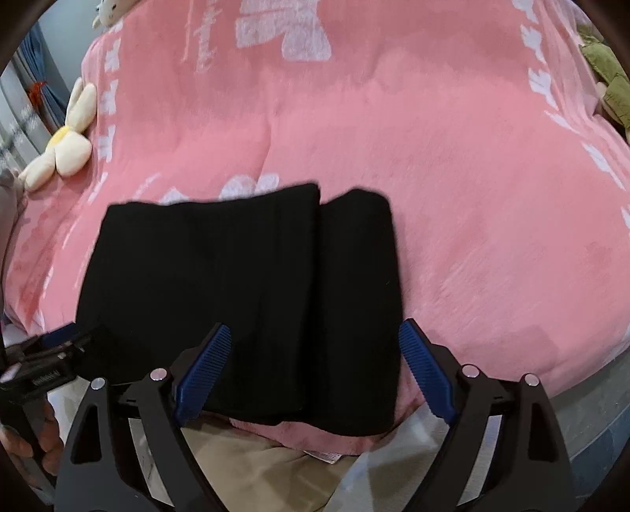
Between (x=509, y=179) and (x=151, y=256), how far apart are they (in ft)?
1.148

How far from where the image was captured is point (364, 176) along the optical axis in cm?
22.6

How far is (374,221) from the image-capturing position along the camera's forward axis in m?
0.157

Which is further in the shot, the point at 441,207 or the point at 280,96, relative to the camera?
the point at 280,96

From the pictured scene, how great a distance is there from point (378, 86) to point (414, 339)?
1.411ft

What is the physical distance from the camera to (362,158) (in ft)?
0.794

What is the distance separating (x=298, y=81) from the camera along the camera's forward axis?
0.397 meters

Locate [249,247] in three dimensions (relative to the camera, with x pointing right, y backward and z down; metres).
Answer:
(-0.045, -0.169, -0.007)

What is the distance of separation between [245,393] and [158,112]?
2.144 feet

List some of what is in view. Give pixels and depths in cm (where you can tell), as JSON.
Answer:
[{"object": "pants", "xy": [236, 276], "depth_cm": 16.1}, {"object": "green plush toy", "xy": [606, 71]}, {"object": "cream plush flower", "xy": [67, 146]}]

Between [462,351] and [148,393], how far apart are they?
6.42 inches

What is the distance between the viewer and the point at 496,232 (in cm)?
15.4

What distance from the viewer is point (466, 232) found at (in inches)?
6.34

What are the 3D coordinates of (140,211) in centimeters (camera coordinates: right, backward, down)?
(-18.9, -21.5, -5.0)

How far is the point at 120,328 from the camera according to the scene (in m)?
0.151

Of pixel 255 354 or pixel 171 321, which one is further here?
pixel 171 321

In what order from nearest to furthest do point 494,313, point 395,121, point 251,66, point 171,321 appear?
point 494,313
point 171,321
point 395,121
point 251,66

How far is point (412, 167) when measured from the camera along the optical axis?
21.3cm
